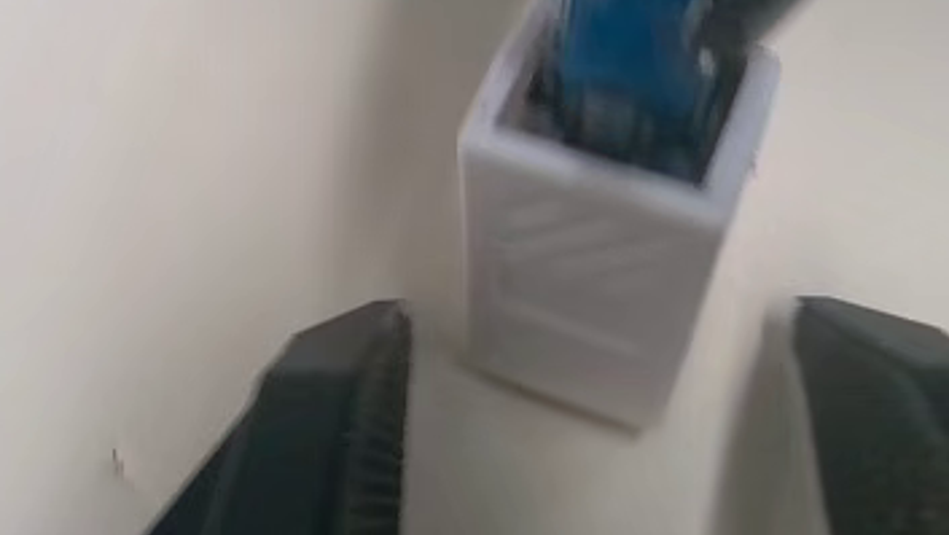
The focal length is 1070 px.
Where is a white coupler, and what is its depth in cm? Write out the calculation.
Location: (608, 248)
Edge pixels: (458, 153), (720, 248)
Size in pixels = √((720 - 458)² + (248 - 153)²) = 279 px
Physical size ≈ 2.0 cm
Depth = focal length × physical size / size in pixels = 1070 × 2.0 / 279 = 7.7 cm
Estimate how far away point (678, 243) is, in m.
0.08
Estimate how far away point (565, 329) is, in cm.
9.0
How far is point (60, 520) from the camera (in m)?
0.10
